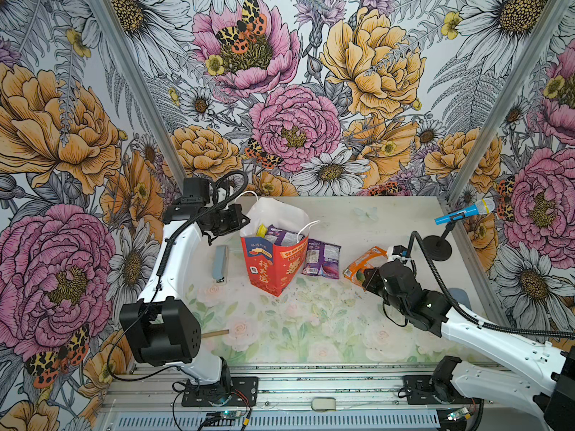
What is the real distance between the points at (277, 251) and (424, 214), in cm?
75.9
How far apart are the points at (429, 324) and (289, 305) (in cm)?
48.3
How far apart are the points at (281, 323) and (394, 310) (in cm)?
37.3
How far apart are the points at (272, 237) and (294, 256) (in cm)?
14.8
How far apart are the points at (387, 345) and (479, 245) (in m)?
0.583
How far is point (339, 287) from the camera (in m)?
0.965
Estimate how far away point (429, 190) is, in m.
1.257
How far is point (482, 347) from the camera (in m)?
0.501
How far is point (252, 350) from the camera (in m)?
0.828
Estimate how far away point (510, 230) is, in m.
0.921
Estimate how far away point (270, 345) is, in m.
0.838
